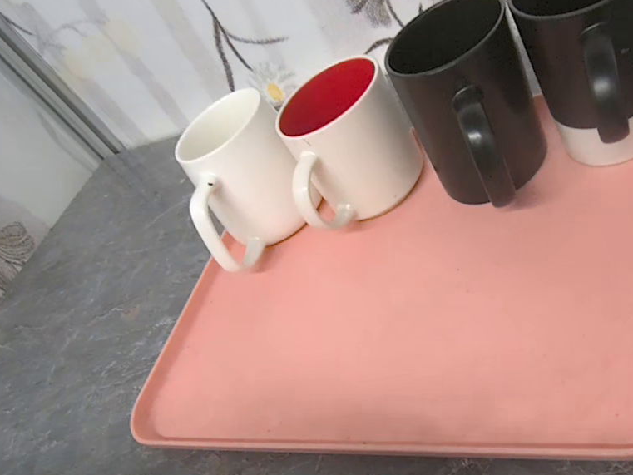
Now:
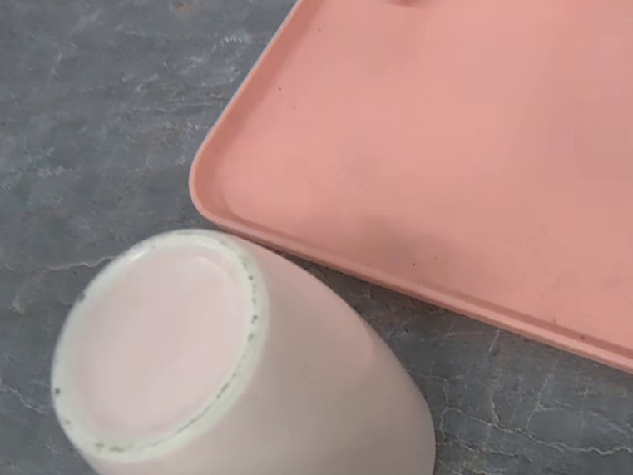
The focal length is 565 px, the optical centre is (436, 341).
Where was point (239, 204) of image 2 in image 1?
[164, 428]
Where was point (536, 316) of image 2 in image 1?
[339, 438]
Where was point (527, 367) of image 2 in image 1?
[338, 472]
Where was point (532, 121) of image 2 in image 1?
[333, 319]
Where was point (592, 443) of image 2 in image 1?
out of view
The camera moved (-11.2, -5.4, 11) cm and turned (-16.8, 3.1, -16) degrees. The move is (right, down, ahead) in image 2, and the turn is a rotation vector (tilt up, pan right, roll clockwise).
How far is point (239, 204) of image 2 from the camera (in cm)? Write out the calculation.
Match in image 1: (164, 428)
Lens distortion: small, but non-square pixels can throw off triangulation
Estimated depth ≈ 27.2 cm
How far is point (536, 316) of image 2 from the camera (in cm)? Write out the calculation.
Match in image 1: (339, 438)
Lens distortion: small
With the camera's turn undone = (339, 438) rotated by (16.8, -3.1, 16) degrees = (307, 238)
Disparity in x = 307 − 536 = -229 px
Pixels from centre = 307 − 436 = -129 px
Depth = (focal length × move right − pixels from centre × move ahead) / disparity = (565 × (-11.2) − (-129) × 11) / (-229) = (-6328 − (-1419)) / (-229) = -4909 / (-229) = 21.4 cm
